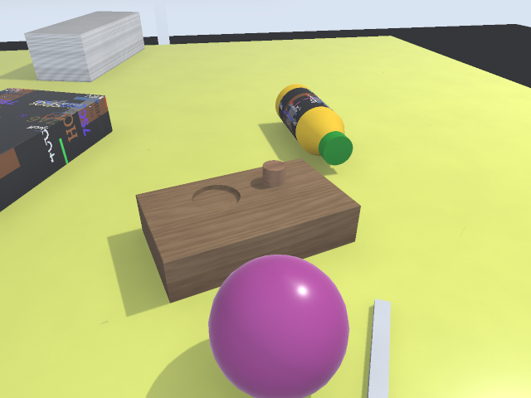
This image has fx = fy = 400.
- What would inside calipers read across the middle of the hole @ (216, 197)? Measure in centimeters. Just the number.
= 3.5
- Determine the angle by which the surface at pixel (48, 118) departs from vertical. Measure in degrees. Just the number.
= 90
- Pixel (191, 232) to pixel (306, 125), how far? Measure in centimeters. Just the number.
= 19.3
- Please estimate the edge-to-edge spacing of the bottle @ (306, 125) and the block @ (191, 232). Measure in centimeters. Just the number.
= 3.6
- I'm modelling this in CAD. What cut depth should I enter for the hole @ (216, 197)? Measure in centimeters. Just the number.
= 0.4
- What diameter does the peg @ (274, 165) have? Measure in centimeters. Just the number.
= 1.7
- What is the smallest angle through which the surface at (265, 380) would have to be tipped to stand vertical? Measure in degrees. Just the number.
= 10
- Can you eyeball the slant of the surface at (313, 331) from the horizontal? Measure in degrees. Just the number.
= 50
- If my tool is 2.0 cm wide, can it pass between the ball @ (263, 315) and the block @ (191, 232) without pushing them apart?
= yes
